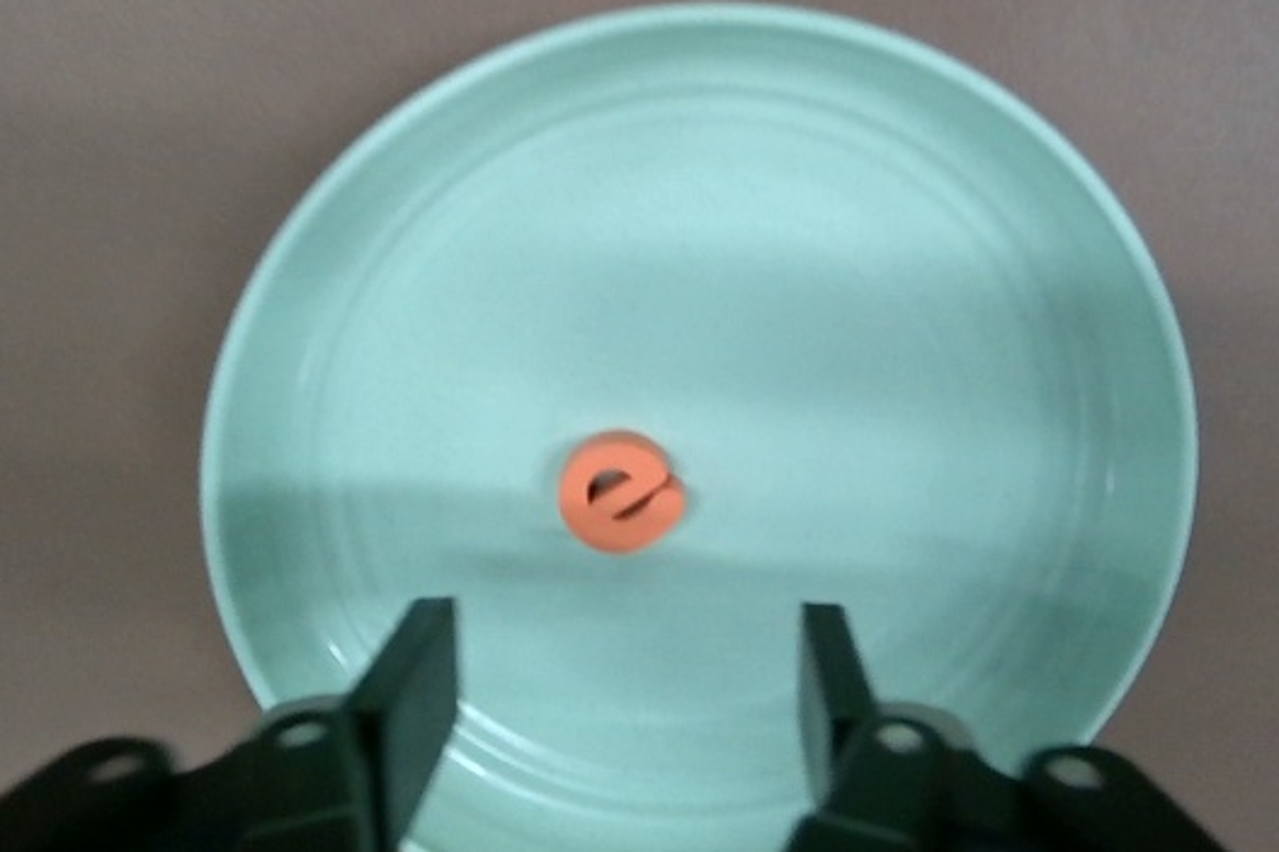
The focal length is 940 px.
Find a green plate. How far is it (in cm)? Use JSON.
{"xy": [763, 239], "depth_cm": 19.4}
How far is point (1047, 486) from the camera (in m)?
0.206
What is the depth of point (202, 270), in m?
0.192
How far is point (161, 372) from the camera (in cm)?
19.5
